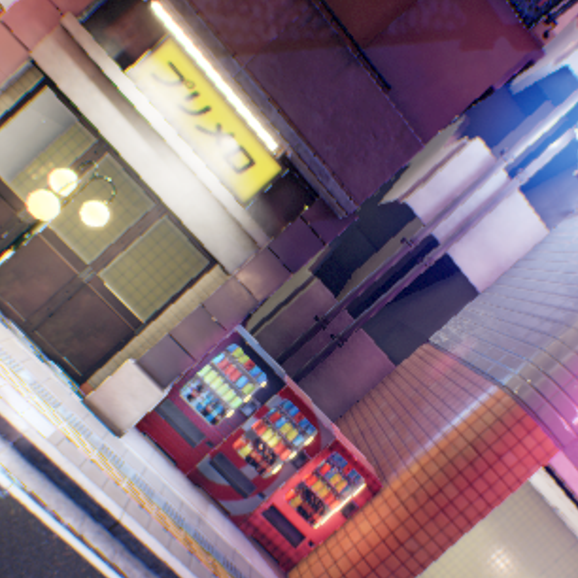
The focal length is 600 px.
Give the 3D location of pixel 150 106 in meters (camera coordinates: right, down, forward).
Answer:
(-1.65, -2.19, 7.96)

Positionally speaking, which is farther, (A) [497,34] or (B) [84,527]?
(A) [497,34]

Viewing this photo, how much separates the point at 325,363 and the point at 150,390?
5804 mm

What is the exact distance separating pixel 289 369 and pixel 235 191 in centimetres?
608

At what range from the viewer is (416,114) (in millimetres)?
7386

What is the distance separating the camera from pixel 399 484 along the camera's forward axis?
900cm

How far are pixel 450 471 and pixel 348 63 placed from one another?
5.78 m

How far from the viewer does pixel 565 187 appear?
50.1 feet

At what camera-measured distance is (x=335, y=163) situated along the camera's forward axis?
727 cm

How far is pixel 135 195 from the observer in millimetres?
11165

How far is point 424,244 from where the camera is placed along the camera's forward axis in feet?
52.5

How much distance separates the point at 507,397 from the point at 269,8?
6166 mm

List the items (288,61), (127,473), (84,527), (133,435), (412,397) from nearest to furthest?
(84,527), (288,61), (127,473), (133,435), (412,397)

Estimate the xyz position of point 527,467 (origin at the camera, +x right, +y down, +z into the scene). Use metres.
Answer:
(3.60, 2.69, 8.52)

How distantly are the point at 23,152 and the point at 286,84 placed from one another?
5267mm

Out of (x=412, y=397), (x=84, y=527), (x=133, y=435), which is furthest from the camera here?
(x=412, y=397)

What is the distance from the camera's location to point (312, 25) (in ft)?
23.5

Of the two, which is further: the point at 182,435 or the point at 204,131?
the point at 182,435

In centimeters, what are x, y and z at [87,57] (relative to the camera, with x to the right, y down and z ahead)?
(-238, -274, 797)

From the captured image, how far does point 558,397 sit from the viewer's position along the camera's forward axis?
8.55m

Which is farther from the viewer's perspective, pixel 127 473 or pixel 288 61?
pixel 127 473

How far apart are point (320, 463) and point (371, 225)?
14660mm

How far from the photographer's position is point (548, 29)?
23.9 feet
